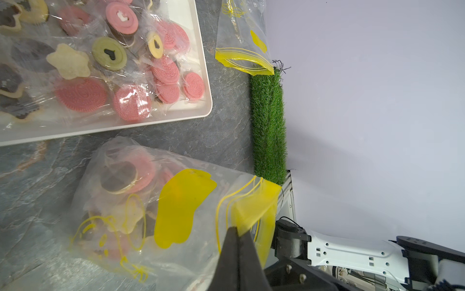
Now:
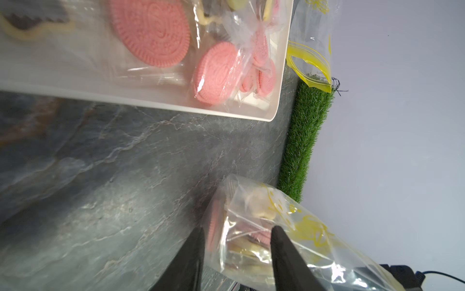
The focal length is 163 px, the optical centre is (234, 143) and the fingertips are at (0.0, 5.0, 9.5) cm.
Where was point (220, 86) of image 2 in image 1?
[135, 108]
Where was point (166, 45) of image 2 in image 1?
[90, 100]
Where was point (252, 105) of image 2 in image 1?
[182, 109]
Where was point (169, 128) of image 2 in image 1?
[116, 141]
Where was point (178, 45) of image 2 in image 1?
[99, 96]
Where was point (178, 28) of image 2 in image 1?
[95, 88]
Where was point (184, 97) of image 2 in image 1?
[116, 121]
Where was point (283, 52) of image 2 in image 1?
[203, 62]
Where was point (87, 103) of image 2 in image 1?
[61, 140]
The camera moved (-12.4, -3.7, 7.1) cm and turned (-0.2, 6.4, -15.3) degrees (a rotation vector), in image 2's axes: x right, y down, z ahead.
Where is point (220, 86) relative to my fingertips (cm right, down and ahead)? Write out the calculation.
In image 1: (135, 108)
Lens distortion: small
With the camera's turn undone = (135, 108) rotated by (0.2, -6.4, 15.3) degrees = (123, 75)
Shift in x = 123 - 220 = -97 px
Pixels from centre = 123 - 234 = -111 px
Depth = (focal length × move right - pixels from centre × move ahead) / shift = (163 × (-12.4) - (-111) × 7.1) / (-97) = (-2021.2 - (-788.1)) / (-97) = -1233.1 / (-97) = 12.7 cm
Right of the camera ≈ -1.1 cm
Down from the camera ≈ -4.2 cm
From the fingertips = (right, down, depth) - fingertips = (-1.1, -4.2, 12.7) - (0.0, 5.0, 9.5) = (-1.1, -9.2, 3.2) cm
Between the fingers? no
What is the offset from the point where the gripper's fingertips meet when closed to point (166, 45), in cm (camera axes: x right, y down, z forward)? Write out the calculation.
In image 1: (90, 100)
Lens distortion: small
With the camera's turn undone = (90, 100) rotated by (0.2, -6.4, 15.3) degrees = (73, 51)
Shift in x = 73 - 166 = -93 px
Pixels from centre = 73 - 234 = -161 px
Depth = (focal length × move right - pixels from centre × move ahead) / shift = (163 × (-12.4) - (-161) × 7.1) / (-93) = (-2021.2 - (-1143.1)) / (-93) = -878.1 / (-93) = 9.4 cm
Right of the camera ≈ -4.0 cm
Down from the camera ≈ -5.3 cm
From the fingertips = (right, down, depth) - fingertips = (-4.0, -5.3, 9.4) - (0.0, 5.0, 9.5) = (-4.0, -10.3, -0.1) cm
Between the fingers? no
